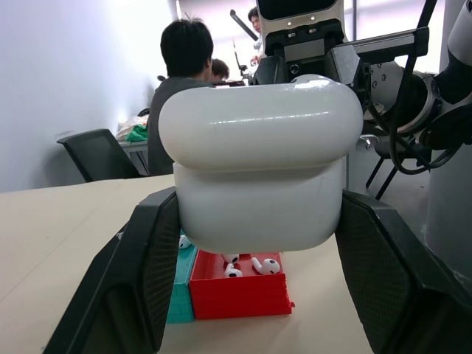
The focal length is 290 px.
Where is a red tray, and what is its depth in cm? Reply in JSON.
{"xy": [254, 294], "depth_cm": 22.2}
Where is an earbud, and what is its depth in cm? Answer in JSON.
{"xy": [269, 267], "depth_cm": 26.7}
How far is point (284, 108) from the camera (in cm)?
7.6
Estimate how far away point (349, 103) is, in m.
0.077
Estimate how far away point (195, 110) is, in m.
0.077
